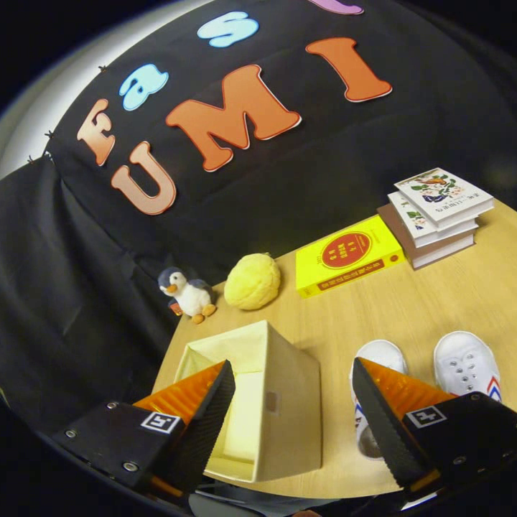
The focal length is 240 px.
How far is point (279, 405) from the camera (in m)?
0.23
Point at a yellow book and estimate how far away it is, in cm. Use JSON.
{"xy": [360, 250], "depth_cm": 52.9}
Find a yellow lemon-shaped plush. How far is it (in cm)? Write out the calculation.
Location: (255, 277)
Edges: (228, 275), (278, 287)
Apparent size = √((278 − 228)² + (287 − 275)²) = 51 px
Physical size ≈ 13.2 cm
Depth = focal length × physical size / apparent size = 240 × 13.2 / 51 = 62.1 cm
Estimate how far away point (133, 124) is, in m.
0.55
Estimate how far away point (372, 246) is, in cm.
51.4
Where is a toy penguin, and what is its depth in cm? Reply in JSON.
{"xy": [191, 291], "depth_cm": 70.5}
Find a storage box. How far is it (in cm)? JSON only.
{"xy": [268, 444], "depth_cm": 17.2}
